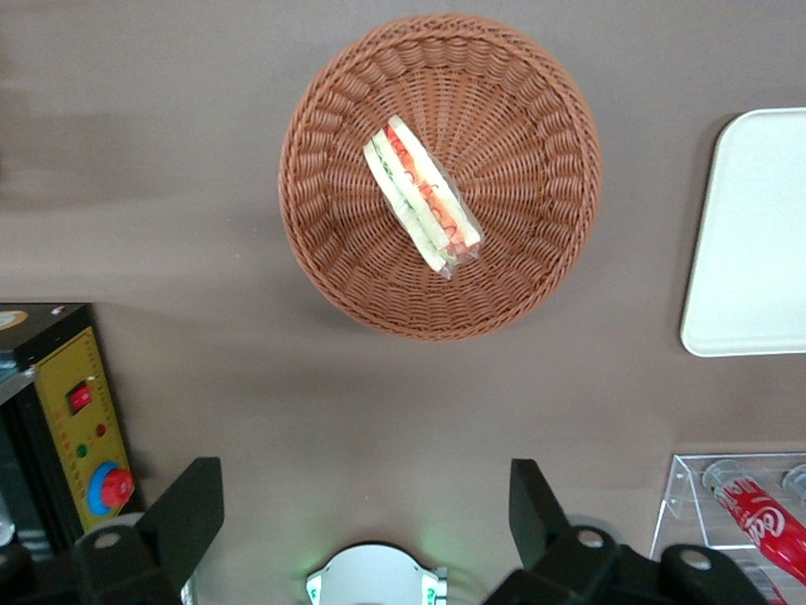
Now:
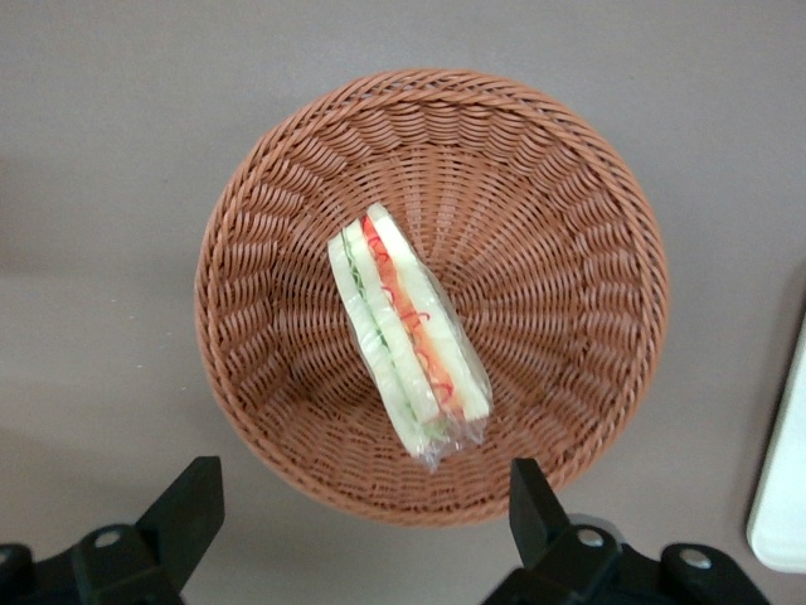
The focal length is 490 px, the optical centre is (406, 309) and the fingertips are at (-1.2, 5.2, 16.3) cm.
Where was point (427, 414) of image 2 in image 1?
[442, 244]
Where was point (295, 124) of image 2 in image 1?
[335, 65]
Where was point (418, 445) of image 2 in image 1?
[439, 264]
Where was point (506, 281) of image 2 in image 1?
[490, 163]
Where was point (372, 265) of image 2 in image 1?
[396, 158]
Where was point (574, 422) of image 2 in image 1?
[546, 258]
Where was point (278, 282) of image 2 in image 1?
[330, 182]
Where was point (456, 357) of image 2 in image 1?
[457, 208]
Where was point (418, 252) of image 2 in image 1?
[426, 148]
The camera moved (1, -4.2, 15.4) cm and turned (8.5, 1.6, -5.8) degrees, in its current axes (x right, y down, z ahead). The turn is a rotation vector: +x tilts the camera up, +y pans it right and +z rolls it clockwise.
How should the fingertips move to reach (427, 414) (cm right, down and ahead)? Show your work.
Match in image 1: (442, 244)
Lens distortion: small
Without the rotation = (442, 244) rotated by (-8.5, -1.6, 5.8) degrees = (431, 320)
Parallax in y = 320 - 414 = -94 px
Pixels from centre = 320 - 309 = 11 px
Depth = (focal length * move down - pixels from centre * move ahead) / parallax = (490 * (-4.2) - 11 * 15.4) / (-94) = (-2058 - 169.4) / (-94) = -2227.4 / (-94) = 23.7 cm
Right of the camera = (x - centre x) * depth / focal length = (427 - 406) * 23.7 / 490 = 1.0 cm
Down from the camera = (y - centre y) * depth / focal length = (414 - 309) * 23.7 / 490 = 5.1 cm
From the fingertips = (right, down, depth) - fingertips = (1.0, 5.1, 23.7) - (-1.2, 5.2, 16.3) = (2.2, -0.1, 7.4) cm
Would the fingertips close on that exact spot? no
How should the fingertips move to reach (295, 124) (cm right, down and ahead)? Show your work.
Match in image 1: (335, 65)
Lens distortion: small
Without the rotation = (335, 65) rotated by (-8.5, -1.6, 5.8) degrees = (346, 143)
Parallax in x = 346 - 295 = 51 px
Pixels from centre = 346 - 406 = -60 px
Depth = (focal length * move right - pixels from centre * move ahead) / parallax = (490 * 1 - (-60) * 15.4) / 51 = (490 - (-924)) / 51 = 1414 / 51 = 27.7 cm
Right of the camera = (x - centre x) * depth / focal length = (295 - 406) * 27.7 / 490 = -6.3 cm
Down from the camera = (y - centre y) * depth / focal length = (124 - 309) * 27.7 / 490 = -10.5 cm
From the fingertips = (right, down, depth) - fingertips = (-6.3, -10.5, 27.7) - (-1.2, 5.2, 16.3) = (-5.1, -15.7, 11.4) cm
Would the fingertips close on that exact spot? no
